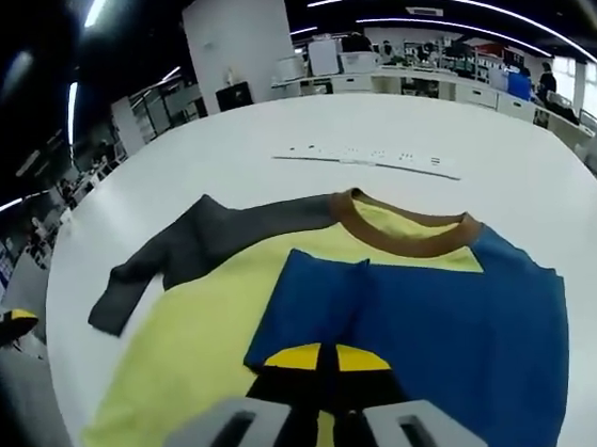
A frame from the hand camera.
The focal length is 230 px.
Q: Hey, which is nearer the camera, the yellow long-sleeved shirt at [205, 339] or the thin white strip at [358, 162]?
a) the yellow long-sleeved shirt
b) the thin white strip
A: a
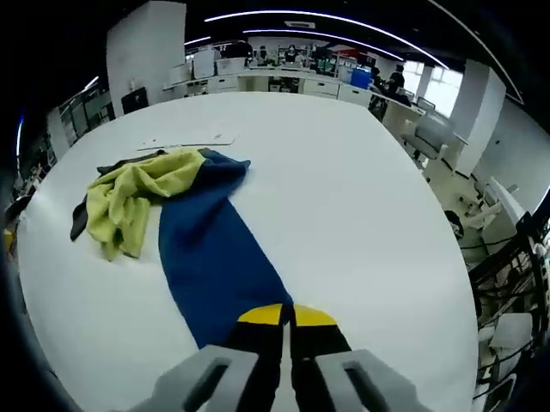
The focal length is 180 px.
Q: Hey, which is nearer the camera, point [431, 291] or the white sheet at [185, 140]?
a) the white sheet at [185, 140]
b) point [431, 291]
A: b
